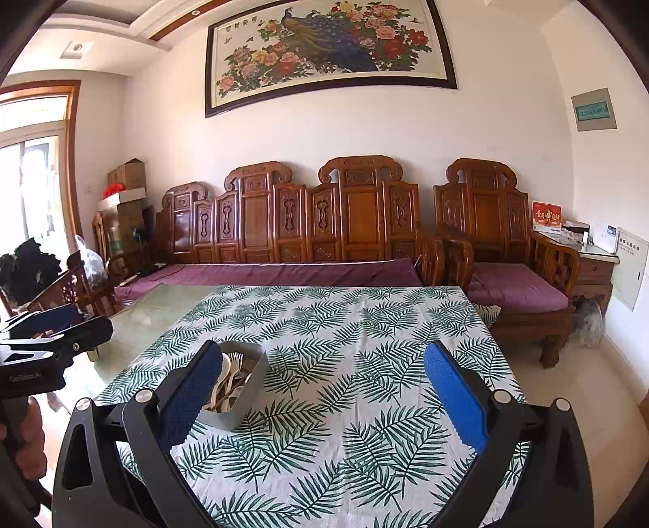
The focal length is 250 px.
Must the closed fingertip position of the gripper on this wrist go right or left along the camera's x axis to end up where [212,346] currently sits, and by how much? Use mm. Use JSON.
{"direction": "left", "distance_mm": 53}

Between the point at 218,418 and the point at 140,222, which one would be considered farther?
the point at 140,222

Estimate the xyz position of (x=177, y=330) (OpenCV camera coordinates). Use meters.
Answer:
(-0.464, 0.180, 0.689)

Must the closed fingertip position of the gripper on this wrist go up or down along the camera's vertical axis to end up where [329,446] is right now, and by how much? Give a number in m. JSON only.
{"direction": "down", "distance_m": 0.243}

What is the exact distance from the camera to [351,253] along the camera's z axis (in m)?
1.517

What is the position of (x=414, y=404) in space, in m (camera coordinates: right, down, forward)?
(0.170, 0.242, 0.398)

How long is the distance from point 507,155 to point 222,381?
189.5cm

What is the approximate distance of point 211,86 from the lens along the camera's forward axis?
1.397 m

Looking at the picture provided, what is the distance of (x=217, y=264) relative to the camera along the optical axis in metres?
1.681

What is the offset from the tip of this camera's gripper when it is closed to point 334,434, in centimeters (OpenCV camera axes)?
(1.8, 23.3, 23.0)

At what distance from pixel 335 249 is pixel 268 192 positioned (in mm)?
593

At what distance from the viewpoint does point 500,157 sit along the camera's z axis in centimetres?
120.3

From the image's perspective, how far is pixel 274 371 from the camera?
20.57 inches

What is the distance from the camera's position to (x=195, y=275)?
1499 mm

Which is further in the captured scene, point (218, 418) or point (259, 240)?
point (259, 240)

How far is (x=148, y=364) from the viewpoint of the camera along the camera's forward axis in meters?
0.524

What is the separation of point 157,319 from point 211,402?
0.544m

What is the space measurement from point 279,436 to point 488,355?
1.614 ft

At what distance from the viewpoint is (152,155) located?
1.706 meters

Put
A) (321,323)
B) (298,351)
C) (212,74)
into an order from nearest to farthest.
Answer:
(298,351) < (321,323) < (212,74)

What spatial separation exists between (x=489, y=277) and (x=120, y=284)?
2.365 m

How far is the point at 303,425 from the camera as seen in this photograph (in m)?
0.380

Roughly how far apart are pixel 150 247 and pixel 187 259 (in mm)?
439

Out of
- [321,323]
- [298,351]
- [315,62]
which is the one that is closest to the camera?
[298,351]

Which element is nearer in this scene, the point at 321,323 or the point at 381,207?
the point at 321,323

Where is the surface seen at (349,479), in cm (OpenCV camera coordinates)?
(3.9, 30.2, 27.4)

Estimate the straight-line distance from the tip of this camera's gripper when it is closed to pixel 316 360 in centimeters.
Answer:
45.1
